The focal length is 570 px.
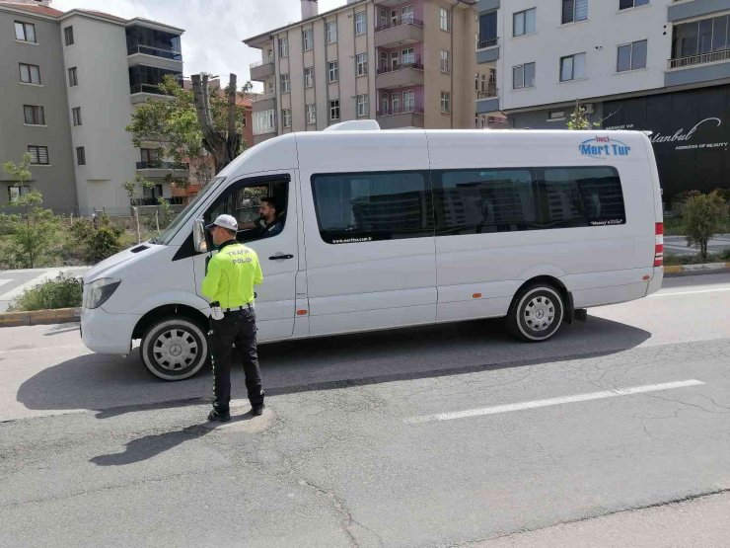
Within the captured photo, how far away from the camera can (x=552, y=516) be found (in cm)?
329

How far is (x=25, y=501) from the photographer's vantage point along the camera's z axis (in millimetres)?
3619

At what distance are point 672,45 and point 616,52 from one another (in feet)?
8.73

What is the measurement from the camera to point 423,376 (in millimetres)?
5941

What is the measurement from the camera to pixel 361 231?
6324 mm

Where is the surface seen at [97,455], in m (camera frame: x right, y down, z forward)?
(-1.98, 1.34, 4.24)

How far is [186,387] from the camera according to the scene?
5781 millimetres

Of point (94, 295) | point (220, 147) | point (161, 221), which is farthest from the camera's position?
point (161, 221)

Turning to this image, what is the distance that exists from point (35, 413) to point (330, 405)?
8.80ft

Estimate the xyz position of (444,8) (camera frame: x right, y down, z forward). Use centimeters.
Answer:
(576, -1926, 4159)

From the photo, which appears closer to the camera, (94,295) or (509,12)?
(94,295)

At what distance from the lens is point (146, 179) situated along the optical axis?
4609 cm

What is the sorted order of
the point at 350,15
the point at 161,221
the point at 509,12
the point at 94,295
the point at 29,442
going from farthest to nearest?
the point at 350,15, the point at 509,12, the point at 161,221, the point at 94,295, the point at 29,442

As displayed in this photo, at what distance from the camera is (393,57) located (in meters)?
42.1

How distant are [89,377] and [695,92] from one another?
3113 centimetres

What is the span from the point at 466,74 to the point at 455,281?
134ft

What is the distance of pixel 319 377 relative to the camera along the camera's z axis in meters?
5.98

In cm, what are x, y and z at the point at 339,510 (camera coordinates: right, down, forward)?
(-15, 141, 341)

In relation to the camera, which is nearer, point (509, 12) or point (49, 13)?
point (509, 12)

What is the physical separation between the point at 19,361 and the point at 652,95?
31.5 m

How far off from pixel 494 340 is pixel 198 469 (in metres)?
4.38

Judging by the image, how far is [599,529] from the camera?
3158 millimetres

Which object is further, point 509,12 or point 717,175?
point 509,12
